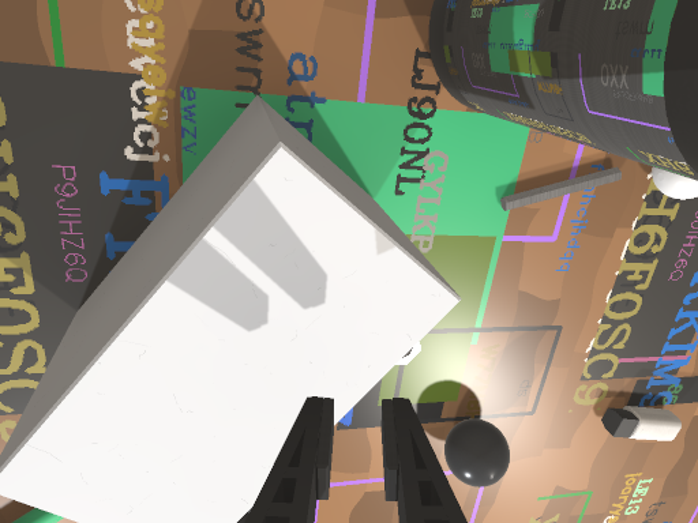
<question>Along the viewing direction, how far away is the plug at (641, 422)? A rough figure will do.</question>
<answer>30 centimetres</answer>
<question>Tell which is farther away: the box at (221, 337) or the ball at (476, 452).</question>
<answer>The ball</answer>
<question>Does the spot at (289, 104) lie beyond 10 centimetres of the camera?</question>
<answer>Yes</answer>
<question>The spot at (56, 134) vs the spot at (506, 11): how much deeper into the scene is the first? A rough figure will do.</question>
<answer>4 centimetres</answer>
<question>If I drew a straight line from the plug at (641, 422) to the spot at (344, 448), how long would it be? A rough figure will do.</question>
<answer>18 centimetres</answer>
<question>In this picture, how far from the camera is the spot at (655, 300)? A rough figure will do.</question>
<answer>28 centimetres</answer>
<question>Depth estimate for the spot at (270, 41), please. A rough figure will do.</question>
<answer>18 centimetres</answer>
